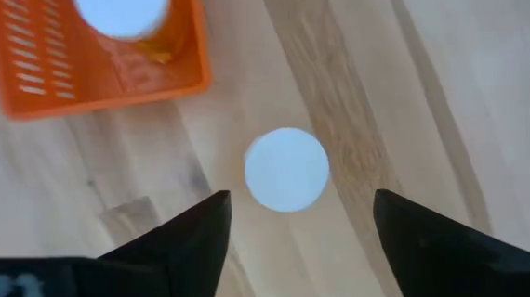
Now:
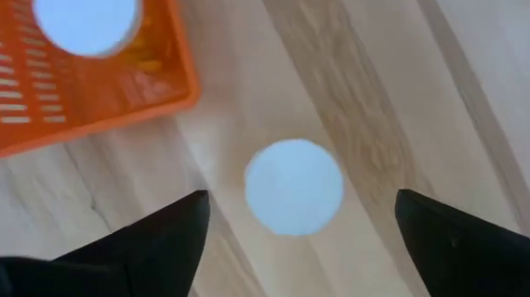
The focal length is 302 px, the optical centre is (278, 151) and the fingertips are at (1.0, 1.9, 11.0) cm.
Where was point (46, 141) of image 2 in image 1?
[57, 112]
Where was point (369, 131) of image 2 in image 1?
[352, 134]
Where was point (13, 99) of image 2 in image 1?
[32, 71]
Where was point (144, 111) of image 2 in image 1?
[154, 94]
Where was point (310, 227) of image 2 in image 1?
[297, 206]
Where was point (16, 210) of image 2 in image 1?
[11, 178]
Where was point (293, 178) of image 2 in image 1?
[287, 162]
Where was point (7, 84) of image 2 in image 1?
[29, 57]
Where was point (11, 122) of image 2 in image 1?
[28, 91]
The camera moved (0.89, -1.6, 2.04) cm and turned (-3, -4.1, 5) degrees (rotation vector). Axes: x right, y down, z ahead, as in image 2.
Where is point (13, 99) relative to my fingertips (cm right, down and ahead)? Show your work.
In image 1: (32, 71)
Lens distortion: small
Without the rotation = (32, 71) rotated by (3, 4.1, -5) degrees = (57, 79)
Disparity in x = 57 - 13 = 44 px
Pixels from centre = 57 - 278 = -221 px
Depth = (focal length × move right - pixels from centre × move ahead) / disparity = (302 × 0.89 - (-221) × 2.04) / 44 = (268.78 - (-450.84)) / 44 = 719.62 / 44 = 16.4 cm
Right of the camera ≈ -14.6 cm
Down from the camera ≈ -2.8 cm
Offset = (right, down, depth) - fingertips = (-14.6, -2.8, 16.4) - (1.0, 1.9, 11.0) = (-15.6, -4.7, 5.4) cm
Would the fingertips close on that exact spot? no
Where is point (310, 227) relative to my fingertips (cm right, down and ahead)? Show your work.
In image 1: (297, 206)
Lens distortion: small
Without the rotation = (297, 206) rotated by (3, 4.1, -5) degrees = (323, 187)
Disparity in y = 187 - 227 = -40 px
Pixels from centre = 187 - 151 = 36 px
Depth = (focal length × move down - pixels from centre × move ahead) / disparity = (302 × (-1.6) - 36 × 2.04) / (-40) = (-483.2 - 73.44) / (-40) = -556.64 / (-40) = 13.9 cm
Right of the camera = (x - centre x) × depth / focal length = (310 - 278) × 13.9 / 302 = 1.5 cm
Down from the camera = (y - centre y) × depth / focal length = (227 - 151) × 13.9 / 302 = 3.5 cm
Offset = (right, down, depth) - fingertips = (1.5, 3.5, 13.9) - (1.0, 1.9, 11.0) = (0.5, 1.6, 2.9) cm
Would the fingertips close on that exact spot? no
